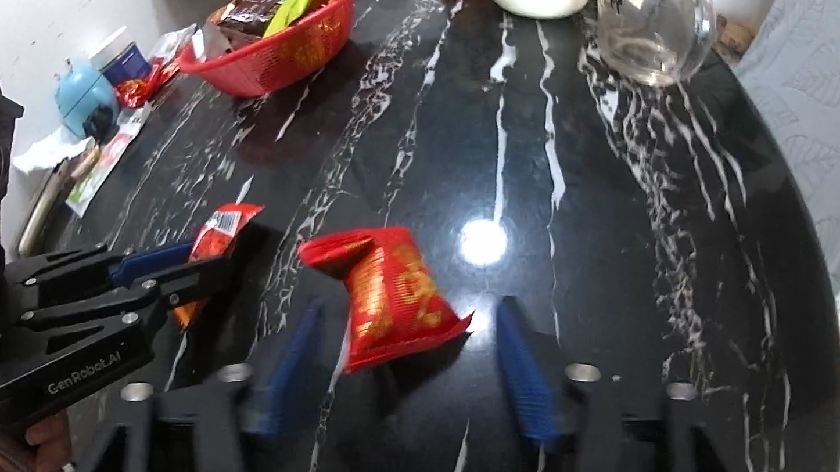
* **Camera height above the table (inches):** 5.5
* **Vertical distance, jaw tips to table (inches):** 0.6
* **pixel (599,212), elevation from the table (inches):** 0.0
